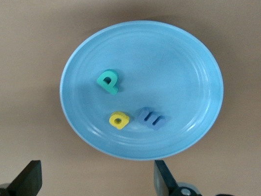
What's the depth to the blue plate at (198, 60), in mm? It's 216 millimetres away.
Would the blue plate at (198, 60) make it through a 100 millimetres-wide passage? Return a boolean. False
